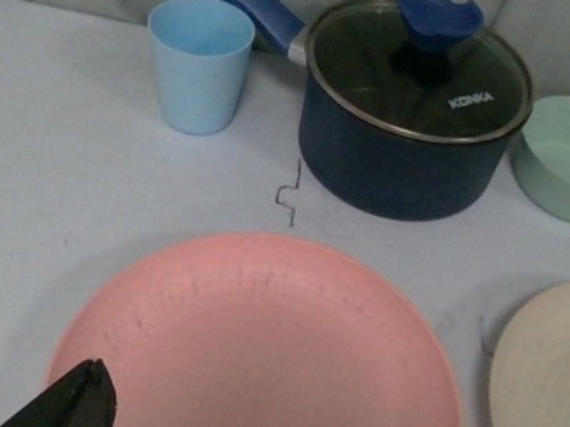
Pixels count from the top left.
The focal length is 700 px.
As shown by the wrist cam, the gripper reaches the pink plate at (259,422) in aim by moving down.
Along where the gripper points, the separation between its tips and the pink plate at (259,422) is 20.7 centimeters.
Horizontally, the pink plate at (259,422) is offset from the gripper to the left.
